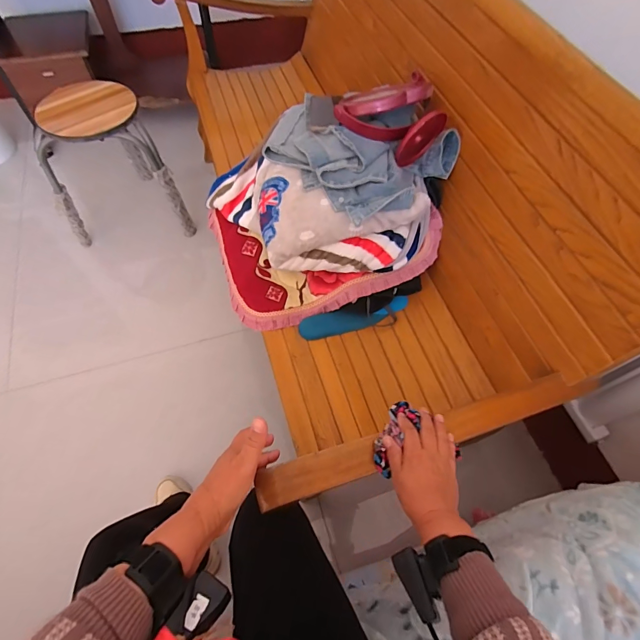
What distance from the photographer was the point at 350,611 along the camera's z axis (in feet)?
1.563

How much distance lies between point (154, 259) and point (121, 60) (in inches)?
33.71

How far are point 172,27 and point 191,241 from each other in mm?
942

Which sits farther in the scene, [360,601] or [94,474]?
[94,474]

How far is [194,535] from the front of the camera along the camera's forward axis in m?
0.358

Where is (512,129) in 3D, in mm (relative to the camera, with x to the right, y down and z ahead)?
(341, -338, 669)

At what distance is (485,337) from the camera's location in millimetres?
774

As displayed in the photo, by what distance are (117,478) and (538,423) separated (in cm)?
131.0

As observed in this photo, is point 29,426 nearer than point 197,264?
Yes

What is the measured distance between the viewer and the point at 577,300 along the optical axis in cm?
59.6

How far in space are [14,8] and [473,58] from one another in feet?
5.647

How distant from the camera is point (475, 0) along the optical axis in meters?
0.700

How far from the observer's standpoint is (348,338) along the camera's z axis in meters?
0.860

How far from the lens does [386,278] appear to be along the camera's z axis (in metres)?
0.828

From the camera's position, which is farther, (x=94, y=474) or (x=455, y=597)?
(x=94, y=474)

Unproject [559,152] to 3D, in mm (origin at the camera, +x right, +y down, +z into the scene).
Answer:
(380, -265, 598)

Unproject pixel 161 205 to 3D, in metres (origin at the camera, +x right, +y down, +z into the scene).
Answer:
(-0.697, -0.505, 1.660)

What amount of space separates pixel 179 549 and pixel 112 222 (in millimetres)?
1678

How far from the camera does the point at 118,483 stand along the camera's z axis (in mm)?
1217

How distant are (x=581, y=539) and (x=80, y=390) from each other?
1.256 metres

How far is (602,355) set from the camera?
57.6 centimetres

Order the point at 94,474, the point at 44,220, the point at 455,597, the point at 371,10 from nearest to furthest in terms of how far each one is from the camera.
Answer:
the point at 455,597 → the point at 371,10 → the point at 94,474 → the point at 44,220

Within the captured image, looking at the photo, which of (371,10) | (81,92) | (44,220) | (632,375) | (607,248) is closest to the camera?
(607,248)
